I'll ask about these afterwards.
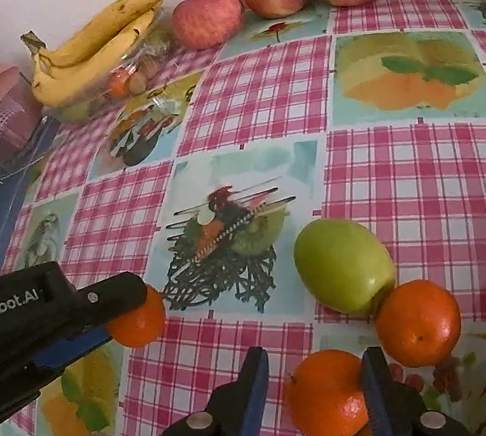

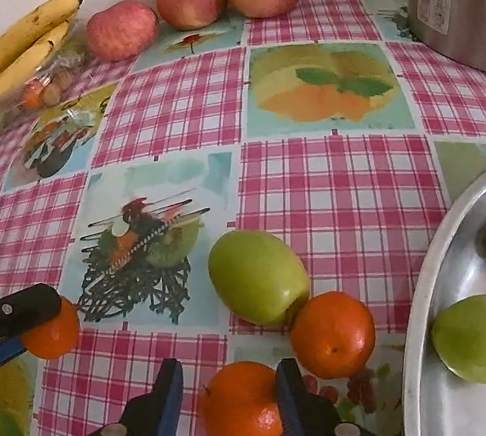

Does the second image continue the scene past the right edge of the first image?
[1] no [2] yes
2
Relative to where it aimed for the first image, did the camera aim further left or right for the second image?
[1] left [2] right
2
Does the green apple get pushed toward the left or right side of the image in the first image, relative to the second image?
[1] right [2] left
1
